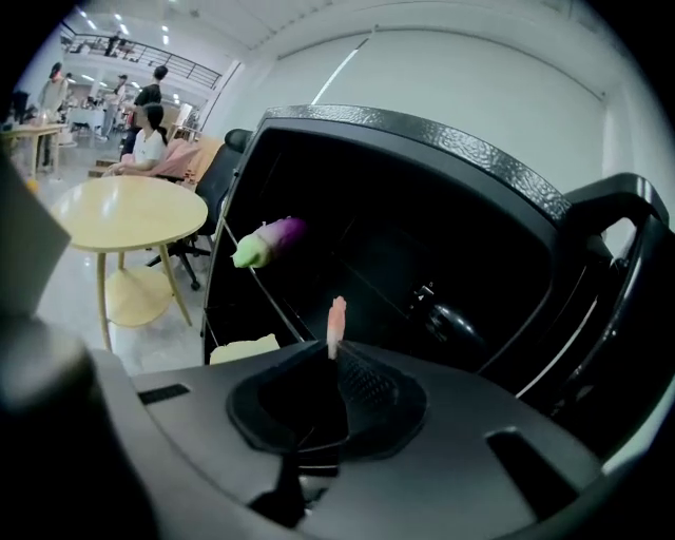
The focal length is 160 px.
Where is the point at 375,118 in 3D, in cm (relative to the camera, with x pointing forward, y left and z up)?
(9.0, -2.9, 10.6)

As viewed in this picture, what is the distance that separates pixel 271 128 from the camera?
6.37 inches

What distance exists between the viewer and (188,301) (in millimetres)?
859

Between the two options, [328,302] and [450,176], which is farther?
[328,302]

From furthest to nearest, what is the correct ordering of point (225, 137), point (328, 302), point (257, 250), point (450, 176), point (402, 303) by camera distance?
point (225, 137), point (328, 302), point (402, 303), point (257, 250), point (450, 176)

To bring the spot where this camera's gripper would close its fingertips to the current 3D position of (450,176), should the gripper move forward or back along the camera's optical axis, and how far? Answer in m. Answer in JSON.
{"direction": "back", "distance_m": 0.037}

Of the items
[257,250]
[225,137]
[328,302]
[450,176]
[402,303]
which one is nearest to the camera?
[450,176]

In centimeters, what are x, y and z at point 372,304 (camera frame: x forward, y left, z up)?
(31.3, -7.6, -8.2)

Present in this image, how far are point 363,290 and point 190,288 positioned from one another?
50.89 inches

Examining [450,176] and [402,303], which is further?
[402,303]

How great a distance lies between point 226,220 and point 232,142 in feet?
4.19

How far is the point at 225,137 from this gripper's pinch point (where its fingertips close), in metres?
1.60

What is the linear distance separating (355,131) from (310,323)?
0.39 metres

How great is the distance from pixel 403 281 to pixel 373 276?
0.06 metres

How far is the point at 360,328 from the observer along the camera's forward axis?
0.32 metres

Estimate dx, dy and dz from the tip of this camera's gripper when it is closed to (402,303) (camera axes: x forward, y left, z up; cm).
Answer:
(17.7, -13.3, -2.1)

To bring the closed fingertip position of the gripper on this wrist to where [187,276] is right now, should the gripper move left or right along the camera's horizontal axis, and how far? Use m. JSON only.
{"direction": "left", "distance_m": 1.155}

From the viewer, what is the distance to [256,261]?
0.411 ft

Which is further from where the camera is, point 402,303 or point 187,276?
point 187,276

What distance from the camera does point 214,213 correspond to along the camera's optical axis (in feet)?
3.05

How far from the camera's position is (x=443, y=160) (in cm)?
7.1

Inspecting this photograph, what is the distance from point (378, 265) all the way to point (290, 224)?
19.1 cm

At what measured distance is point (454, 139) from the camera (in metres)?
0.07

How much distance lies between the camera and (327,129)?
11.3 cm

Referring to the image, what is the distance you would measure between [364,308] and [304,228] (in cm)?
20.3

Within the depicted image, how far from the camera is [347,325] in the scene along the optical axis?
1.099 feet

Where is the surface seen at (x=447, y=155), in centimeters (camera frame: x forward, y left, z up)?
(6.9, -6.3, 6.1)
